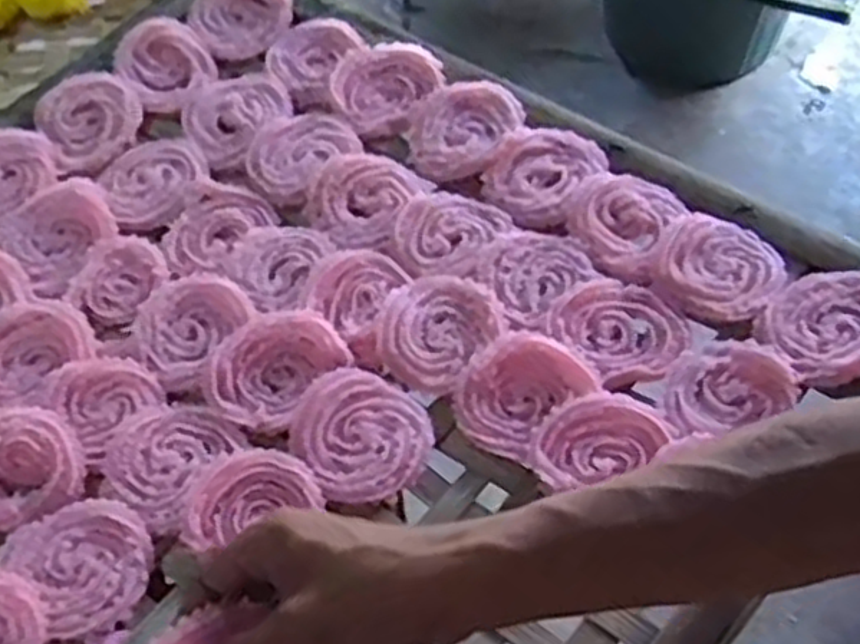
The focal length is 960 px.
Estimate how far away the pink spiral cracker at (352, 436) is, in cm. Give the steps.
Edges: (288, 439), (434, 439)
Physical size ≈ 8.1 cm
Size in the image = 434 - 288 = 146 px
Depth = focal length · physical size / size in the image = 960 · 8.1 / 146 = 53.3 cm
